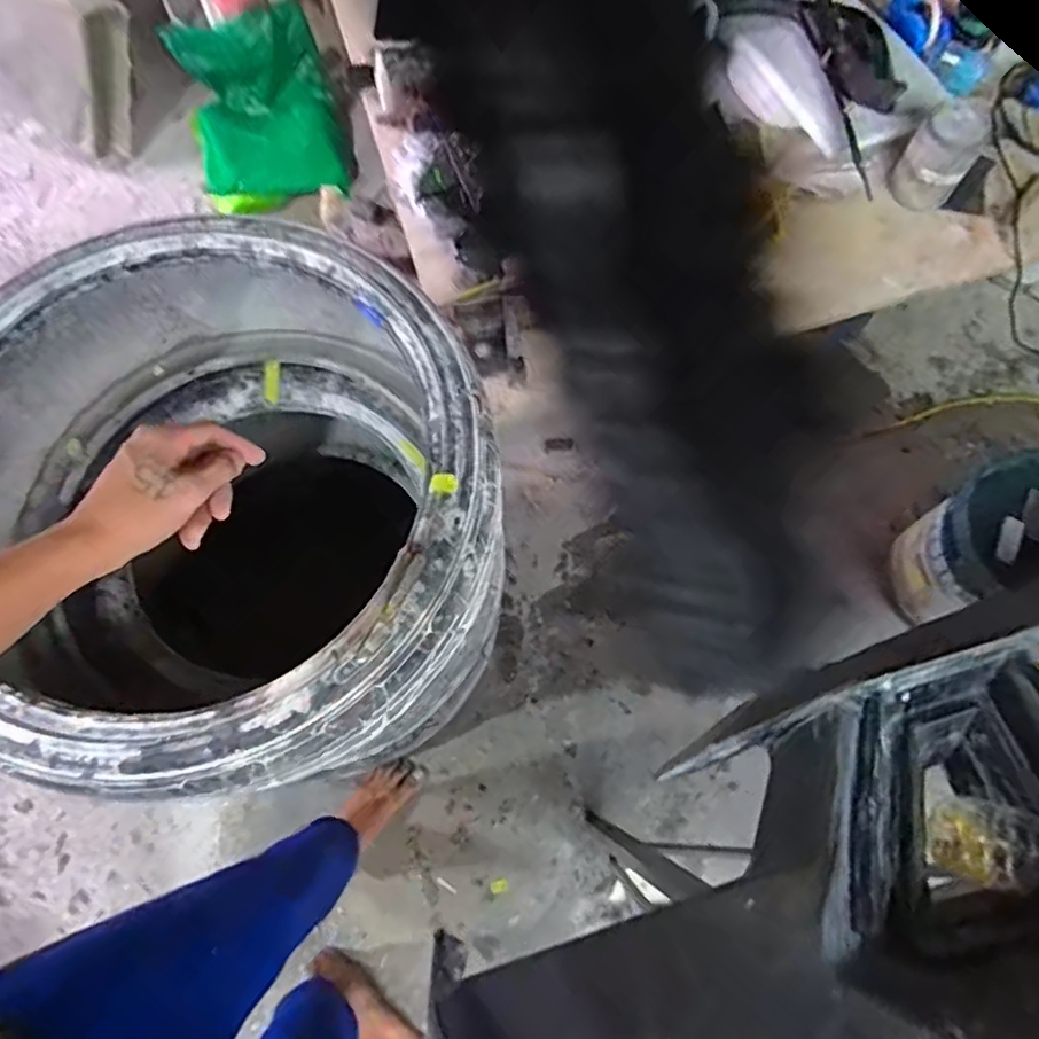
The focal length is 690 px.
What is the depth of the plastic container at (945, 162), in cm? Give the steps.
Endpoints: (979, 103), (902, 206)
Real span ≈ 21.5 cm
Span in the image = √((979 - 902)² + (206 - 103)²) = 129 px
Distance = focal length × real span / span in the image = 690 × 21.5 / 129 = 115.0 cm
